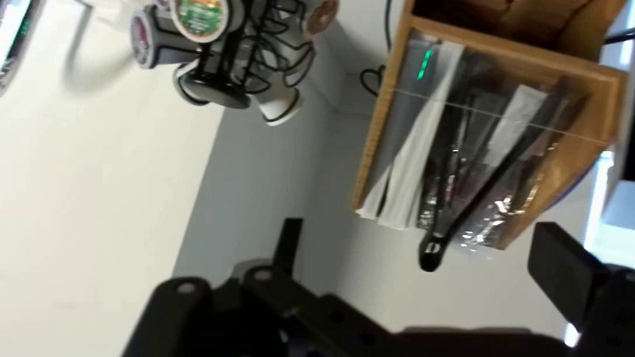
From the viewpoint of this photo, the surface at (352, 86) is 1.16 m away.
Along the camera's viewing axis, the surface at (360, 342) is 0.08 m out.
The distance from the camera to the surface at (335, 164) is 1.13 m.
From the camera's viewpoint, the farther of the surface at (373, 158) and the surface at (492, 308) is the surface at (492, 308).
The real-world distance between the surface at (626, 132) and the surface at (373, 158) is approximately 0.23 m.
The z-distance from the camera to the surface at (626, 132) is 0.37 m.
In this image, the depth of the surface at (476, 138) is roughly 0.37 m.
